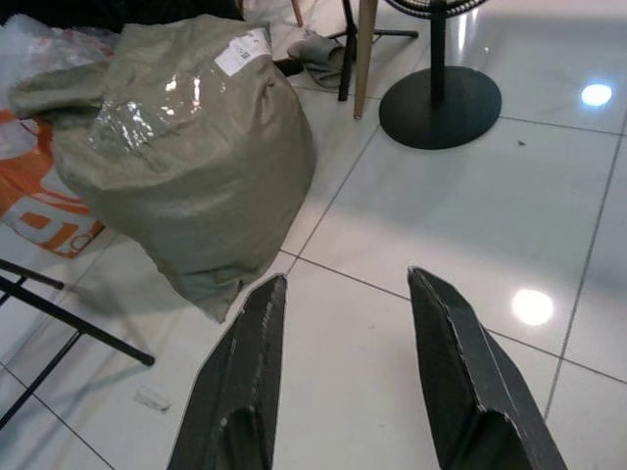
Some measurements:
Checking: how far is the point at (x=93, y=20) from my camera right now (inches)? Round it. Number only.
40
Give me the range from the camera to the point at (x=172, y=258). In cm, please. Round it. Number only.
84
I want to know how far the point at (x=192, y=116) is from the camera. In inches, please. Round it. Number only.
29
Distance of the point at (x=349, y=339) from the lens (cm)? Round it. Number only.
79
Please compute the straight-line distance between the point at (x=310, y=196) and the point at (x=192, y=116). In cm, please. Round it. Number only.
36
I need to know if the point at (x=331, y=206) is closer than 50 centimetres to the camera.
nope
